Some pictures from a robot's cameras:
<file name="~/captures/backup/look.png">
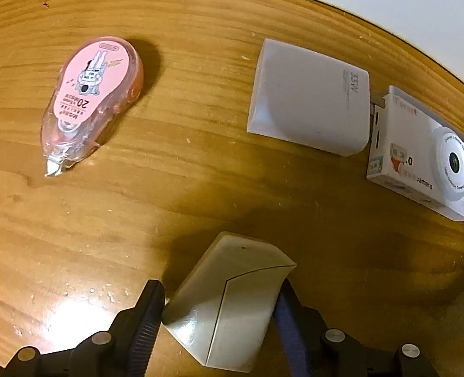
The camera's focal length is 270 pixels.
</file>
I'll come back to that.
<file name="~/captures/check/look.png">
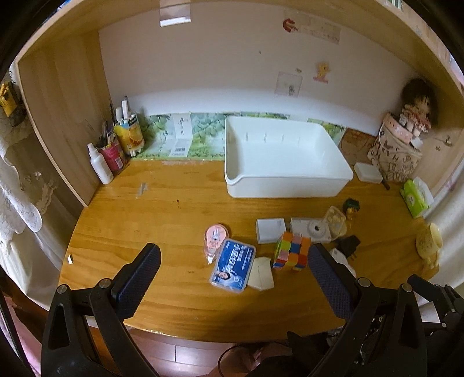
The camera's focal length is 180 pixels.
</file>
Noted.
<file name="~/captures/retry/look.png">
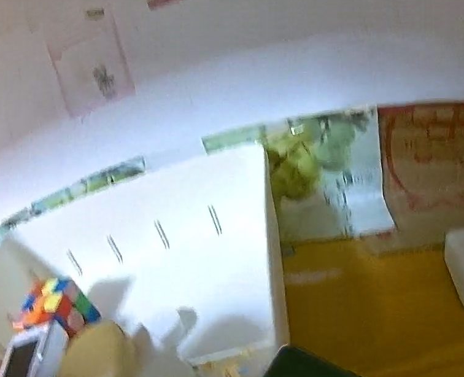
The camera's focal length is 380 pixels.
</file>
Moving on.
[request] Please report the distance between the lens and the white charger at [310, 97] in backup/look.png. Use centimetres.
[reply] Judging by eye, the white charger at [310, 97] in backup/look.png is 10.8 cm from the camera.
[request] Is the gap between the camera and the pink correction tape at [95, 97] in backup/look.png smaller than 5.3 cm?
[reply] no
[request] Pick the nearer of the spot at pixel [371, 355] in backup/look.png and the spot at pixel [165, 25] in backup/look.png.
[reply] When the spot at pixel [371, 355] in backup/look.png and the spot at pixel [165, 25] in backup/look.png are compared by distance to the camera, the closer is the spot at pixel [371, 355] in backup/look.png.
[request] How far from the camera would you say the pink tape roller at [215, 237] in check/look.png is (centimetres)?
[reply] The pink tape roller at [215, 237] in check/look.png lies at roughly 33.3 cm from the camera.
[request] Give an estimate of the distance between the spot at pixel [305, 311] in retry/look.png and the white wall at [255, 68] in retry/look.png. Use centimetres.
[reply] The white wall at [255, 68] in retry/look.png lies at a distance from the spot at pixel [305, 311] in retry/look.png of about 20.5 cm.
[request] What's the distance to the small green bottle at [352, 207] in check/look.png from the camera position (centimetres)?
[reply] In camera coordinates, the small green bottle at [352, 207] in check/look.png has a depth of 36.8 cm.
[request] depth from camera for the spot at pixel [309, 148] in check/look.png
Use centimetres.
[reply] The estimated depth of the spot at pixel [309, 148] in check/look.png from the camera is 55.4 cm.
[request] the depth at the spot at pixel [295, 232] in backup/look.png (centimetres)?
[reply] The depth of the spot at pixel [295, 232] in backup/look.png is 12.9 cm.
